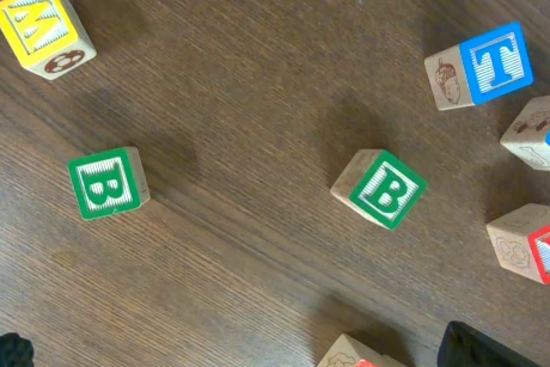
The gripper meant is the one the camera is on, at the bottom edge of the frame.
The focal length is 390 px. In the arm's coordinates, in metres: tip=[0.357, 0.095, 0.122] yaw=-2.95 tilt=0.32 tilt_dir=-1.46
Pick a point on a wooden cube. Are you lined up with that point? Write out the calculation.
Wooden cube: at (538, 234)
Going straight down, the gripper lands at: (216, 242)
Error right in the image: about 0.167 m
Error up in the image: about 0.011 m
Image right, in the arm's axes = (cos(yaw), sin(yaw)) = (cos(-2.95), sin(-2.95)) = (-0.982, -0.190)
Image up, in the arm's axes = (-sin(yaw), cos(yaw)) = (0.190, -0.982)
Move = error right * image right + error up * image up = 0.167 * (-0.982, -0.190) + 0.011 * (0.190, -0.982) = (-0.162, -0.043) m
New position = tip + move = (0.357, 0.095) + (-0.162, -0.043) = (0.195, 0.052) m
Length of the move = sqrt((-0.162)^2 + (-0.043)^2) = 0.168 m
Lined up (within 0.02 m)? 0.168 >= 0.02, so no
